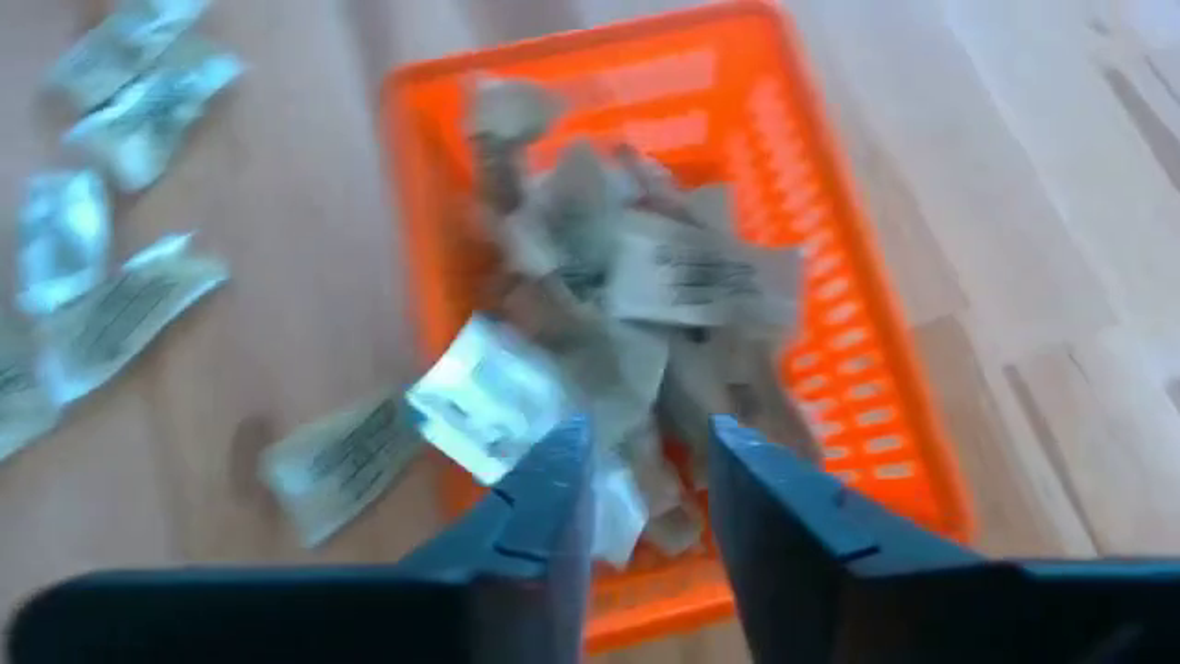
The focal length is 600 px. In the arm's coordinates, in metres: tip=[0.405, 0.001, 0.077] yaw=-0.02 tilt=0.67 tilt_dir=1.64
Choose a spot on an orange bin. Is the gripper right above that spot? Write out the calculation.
Orange bin: pixel (683, 83)
Spot straight below the gripper: (652, 466)
Gap right in the image ≈ 0.011 m
Gap up in the image ≈ 0.113 m
Image right, in the arm's axes = (cos(yaw), sin(yaw)) = (cos(-0.02), sin(-0.02)) = (1.000, -0.020)
Image up, in the arm's axes = (-sin(yaw), cos(yaw)) = (0.020, 1.000)
Move = gap right × image right + gap up × image up = 0.011 × (1.000, -0.020) + 0.113 × (0.020, 1.000) = (0.013, 0.113) m
Target = tip + move = (0.405, 0.001) + (0.013, 0.113) = (0.418, 0.114) m
Length of the move = √(0.013² + 0.113²) = 0.114 m
Lined up (within 0.02 m)? 0.114 ≥ 0.02, so no
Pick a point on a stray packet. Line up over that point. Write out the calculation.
Stray packet: pixel (100, 331)
Spot straight below the gripper: (652, 466)
Gap right in the image ≈ -0.183 m
Gap up in the image ≈ 0.044 m
Image right, in the arm's axes = (cos(yaw), sin(yaw)) = (cos(-0.02), sin(-0.02)) = (1.000, -0.020)
Image up, in the arm's axes = (-sin(yaw), cos(yaw)) = (0.020, 1.000)
Move = gap right × image right + gap up × image up = -0.183 × (1.000, -0.020) + 0.044 × (0.020, 1.000) = (-0.182, 0.048) m
Target = tip + move = (0.405, 0.001) + (-0.182, 0.048) = (0.223, 0.049) m
Length of the move = √((-0.182)² + 0.048²) = 0.188 m
Lined up already (within 0.02 m)? 0.188 ≥ 0.02, so no
